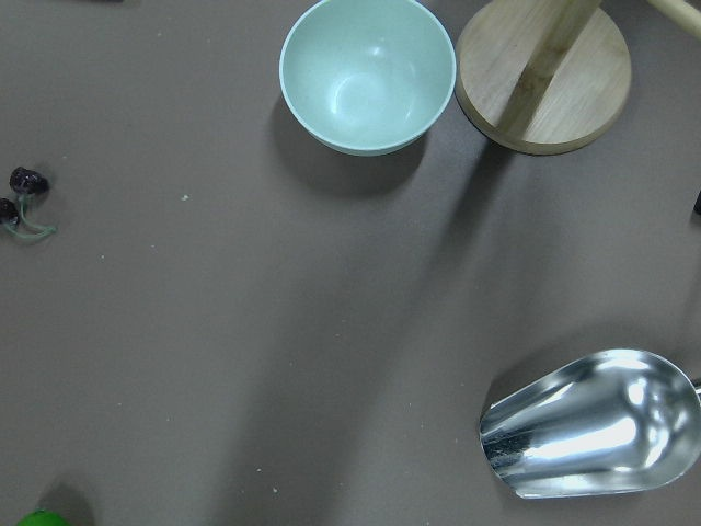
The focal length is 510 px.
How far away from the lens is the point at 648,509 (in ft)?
1.236

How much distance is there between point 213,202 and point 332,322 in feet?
0.473

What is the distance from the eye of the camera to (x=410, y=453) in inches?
15.32

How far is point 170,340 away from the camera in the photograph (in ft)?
1.345

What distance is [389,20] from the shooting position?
41.2 centimetres

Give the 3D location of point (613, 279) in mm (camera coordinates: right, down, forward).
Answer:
(211, 15, 408)

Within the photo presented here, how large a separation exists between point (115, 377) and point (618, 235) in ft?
1.389

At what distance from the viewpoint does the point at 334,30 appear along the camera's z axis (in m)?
0.414

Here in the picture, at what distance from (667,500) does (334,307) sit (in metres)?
0.290

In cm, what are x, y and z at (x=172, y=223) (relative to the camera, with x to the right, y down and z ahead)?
(-15.1, -3.2, 42.7)

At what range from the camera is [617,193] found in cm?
42.0

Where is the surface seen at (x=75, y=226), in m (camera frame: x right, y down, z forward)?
(-0.235, -0.030, 0.430)

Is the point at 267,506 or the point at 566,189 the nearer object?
the point at 267,506

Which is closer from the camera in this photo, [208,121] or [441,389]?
[441,389]

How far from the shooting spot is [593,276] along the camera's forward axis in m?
0.409

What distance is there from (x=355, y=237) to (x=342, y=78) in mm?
137

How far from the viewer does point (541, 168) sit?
0.426 meters

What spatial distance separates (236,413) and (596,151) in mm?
366

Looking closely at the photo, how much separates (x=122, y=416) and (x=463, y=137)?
36.1 cm

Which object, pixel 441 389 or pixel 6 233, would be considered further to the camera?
pixel 6 233

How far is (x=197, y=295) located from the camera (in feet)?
1.364
